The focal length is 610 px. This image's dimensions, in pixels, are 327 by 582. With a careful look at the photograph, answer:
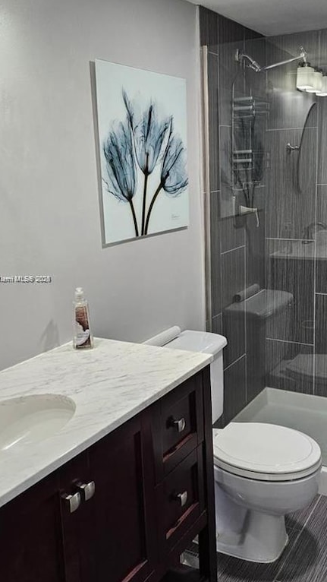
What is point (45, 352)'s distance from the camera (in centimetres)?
203

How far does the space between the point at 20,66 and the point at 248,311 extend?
198 cm

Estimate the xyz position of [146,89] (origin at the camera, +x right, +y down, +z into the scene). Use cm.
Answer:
(-7, -80, 240)

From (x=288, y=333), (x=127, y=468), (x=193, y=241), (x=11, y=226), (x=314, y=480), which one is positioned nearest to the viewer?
(x=127, y=468)

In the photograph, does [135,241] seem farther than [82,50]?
Yes

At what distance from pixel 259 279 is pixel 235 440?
119 cm

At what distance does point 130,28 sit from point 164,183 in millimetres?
617

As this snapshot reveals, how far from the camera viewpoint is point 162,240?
2631 mm

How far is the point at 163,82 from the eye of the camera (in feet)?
8.22

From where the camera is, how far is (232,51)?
3000 millimetres

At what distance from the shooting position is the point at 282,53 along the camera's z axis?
10.5 feet

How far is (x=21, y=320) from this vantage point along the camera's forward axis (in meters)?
1.93

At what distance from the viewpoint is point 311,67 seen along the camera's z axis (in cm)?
316

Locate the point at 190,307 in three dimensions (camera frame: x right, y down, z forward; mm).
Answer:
(129, 78, 2923)

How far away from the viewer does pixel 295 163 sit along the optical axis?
10.9 ft

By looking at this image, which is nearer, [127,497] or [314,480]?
[127,497]

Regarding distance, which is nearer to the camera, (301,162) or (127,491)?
(127,491)

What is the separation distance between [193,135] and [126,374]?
1.43 m

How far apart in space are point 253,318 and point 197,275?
2.10 feet

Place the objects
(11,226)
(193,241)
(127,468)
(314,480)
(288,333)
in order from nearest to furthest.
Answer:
(127,468) < (11,226) < (314,480) < (193,241) < (288,333)

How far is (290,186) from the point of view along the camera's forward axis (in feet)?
11.0

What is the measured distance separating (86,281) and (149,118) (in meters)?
0.73

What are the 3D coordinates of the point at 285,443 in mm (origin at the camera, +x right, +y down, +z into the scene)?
(501, 623, 2477)
